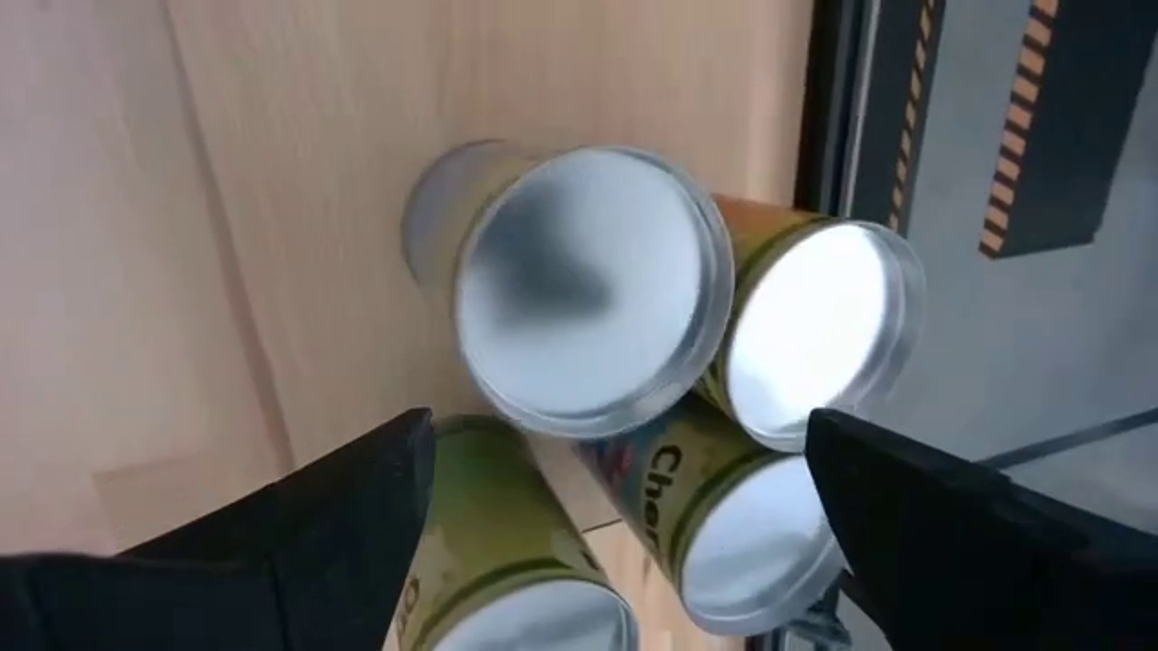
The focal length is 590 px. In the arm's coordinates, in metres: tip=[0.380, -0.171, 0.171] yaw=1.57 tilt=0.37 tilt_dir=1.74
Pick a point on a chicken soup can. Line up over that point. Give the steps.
Chicken soup can: at (509, 588)
Where the gripper would land: (551, 351)
Gap right in the image: about -0.014 m
Gap up in the image: about -0.070 m
Image right, in the arm's axes = (cos(yaw), sin(yaw)) = (cos(1.57), sin(1.57)) = (0.001, 1.000)
Image up, in the arm's axes = (-sin(yaw), cos(yaw)) = (-1.000, 0.001)
Move = gap right * image right + gap up * image up = -0.014 * (0.001, 1.000) + (-0.070) * (-1.000, 0.001) = (0.070, -0.014) m
New position = tip + move = (0.380, -0.171) + (0.070, -0.014) = (0.450, -0.185) m
Length of the move = sqrt(0.070^2 + (-0.014)^2) = 0.071 m
Lined up to begin with (within 0.02 m)? 0.071 >= 0.02, so no
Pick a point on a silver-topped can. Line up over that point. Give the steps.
Silver-topped can: at (569, 250)
Where the gripper would land: (551, 351)
Gap right in the image: about 0.005 m
Gap up in the image: about 0.026 m
Image right, in the arm's axes = (cos(yaw), sin(yaw)) = (cos(1.57), sin(1.57)) = (0.001, 1.000)
Image up, in the arm's axes = (-sin(yaw), cos(yaw)) = (-1.000, 0.001)
Move = gap right * image right + gap up * image up = 0.005 * (0.001, 1.000) + 0.026 * (-1.000, 0.001) = (-0.026, 0.005) m
New position = tip + move = (0.380, -0.171) + (-0.026, 0.005) = (0.354, -0.166) m
Length of the move = sqrt((-0.026)^2 + 0.005^2) = 0.026 m
Lined up to begin with (within 0.02 m)? 0.026 >= 0.02, so no
